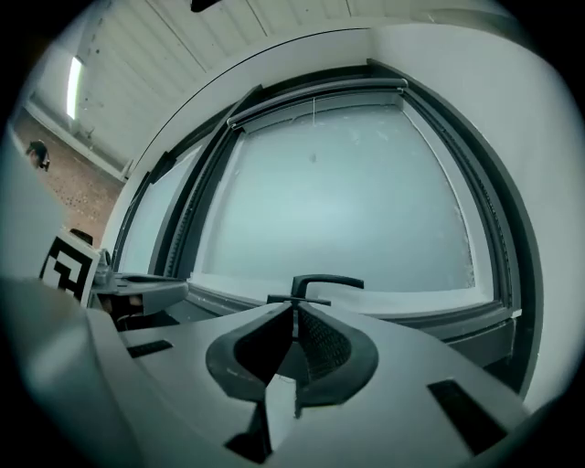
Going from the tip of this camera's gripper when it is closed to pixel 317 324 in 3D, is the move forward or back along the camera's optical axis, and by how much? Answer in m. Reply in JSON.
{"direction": "back", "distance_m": 0.027}

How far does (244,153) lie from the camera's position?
54.7 cm

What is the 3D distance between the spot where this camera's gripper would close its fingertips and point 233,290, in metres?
0.272

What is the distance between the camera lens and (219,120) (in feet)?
3.436

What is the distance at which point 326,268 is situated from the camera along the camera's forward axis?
0.267 meters

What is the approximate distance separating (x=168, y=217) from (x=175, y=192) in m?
0.116

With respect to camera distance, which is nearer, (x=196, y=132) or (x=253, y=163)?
(x=253, y=163)

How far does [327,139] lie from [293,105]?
0.267 metres

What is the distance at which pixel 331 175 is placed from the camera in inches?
13.55

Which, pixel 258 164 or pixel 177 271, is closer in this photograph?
pixel 177 271

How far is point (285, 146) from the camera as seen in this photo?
462 mm

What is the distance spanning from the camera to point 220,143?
50.8 centimetres

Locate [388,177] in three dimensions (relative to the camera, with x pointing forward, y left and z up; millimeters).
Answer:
(288, -232, 138)

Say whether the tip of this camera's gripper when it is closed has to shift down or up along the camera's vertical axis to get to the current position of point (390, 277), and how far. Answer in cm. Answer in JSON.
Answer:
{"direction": "down", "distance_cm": 2.8}

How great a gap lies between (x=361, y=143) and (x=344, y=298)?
426 millimetres

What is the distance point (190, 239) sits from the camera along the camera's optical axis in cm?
39.6

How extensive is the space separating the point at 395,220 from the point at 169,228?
62.6cm

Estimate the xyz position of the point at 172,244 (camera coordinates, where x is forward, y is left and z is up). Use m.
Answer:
(0.351, 0.387, -0.034)

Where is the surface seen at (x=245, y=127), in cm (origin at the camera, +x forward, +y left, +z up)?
(59.1, 25.6, 55.2)

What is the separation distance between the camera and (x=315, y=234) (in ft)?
0.987

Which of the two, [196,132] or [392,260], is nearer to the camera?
[392,260]

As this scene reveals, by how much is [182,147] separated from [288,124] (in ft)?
5.598

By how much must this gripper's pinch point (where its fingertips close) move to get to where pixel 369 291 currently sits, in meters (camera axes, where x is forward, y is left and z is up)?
(0.117, -0.144, -0.052)

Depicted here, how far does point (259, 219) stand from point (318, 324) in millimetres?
329

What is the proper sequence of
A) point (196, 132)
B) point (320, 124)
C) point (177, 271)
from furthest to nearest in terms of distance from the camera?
point (196, 132) → point (320, 124) → point (177, 271)

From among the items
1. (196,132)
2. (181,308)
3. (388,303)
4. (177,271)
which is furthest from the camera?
(196,132)

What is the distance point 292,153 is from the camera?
43.4 cm
